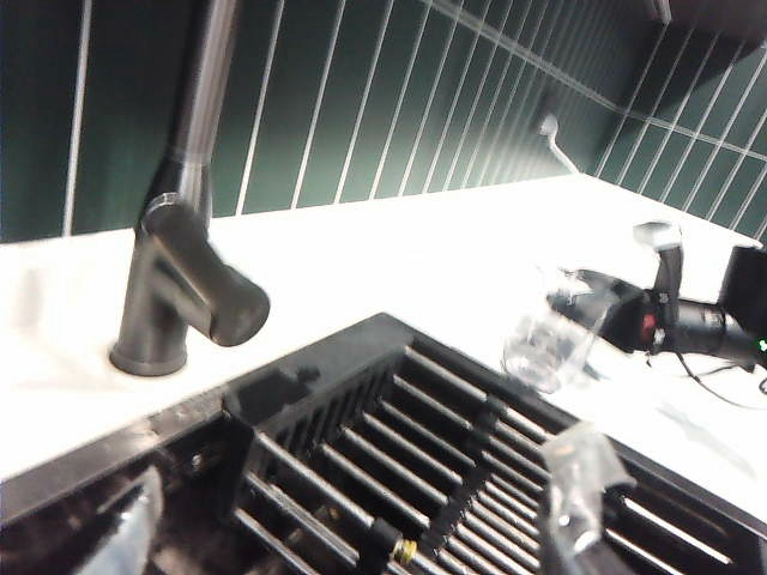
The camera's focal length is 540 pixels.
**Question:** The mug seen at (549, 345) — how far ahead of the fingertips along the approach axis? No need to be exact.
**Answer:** 0.34 m

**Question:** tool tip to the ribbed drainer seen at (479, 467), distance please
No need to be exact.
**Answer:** 0.40 m

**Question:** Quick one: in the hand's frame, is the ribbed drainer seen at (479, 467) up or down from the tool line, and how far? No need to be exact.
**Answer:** 0.28 m down

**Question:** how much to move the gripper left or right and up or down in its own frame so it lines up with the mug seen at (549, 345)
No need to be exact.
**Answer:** 0.15 m right, then 0.20 m down

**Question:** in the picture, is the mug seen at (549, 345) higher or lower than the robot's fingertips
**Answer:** higher

